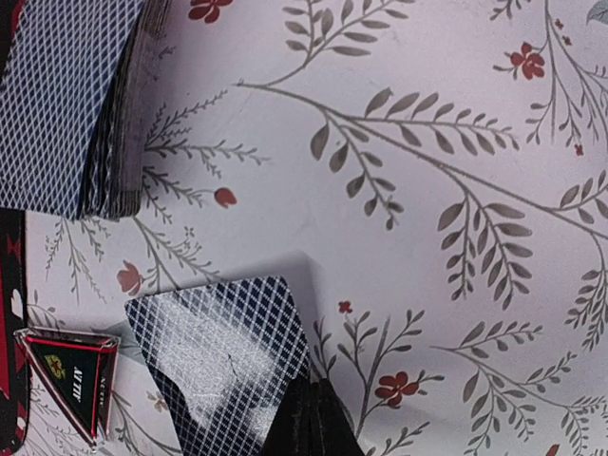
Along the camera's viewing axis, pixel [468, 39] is 3.2 inches out.
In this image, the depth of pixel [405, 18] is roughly 3.2 inches.
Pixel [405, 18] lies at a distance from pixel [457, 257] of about 2.9 inches.
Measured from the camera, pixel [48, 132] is 3.0 inches away.
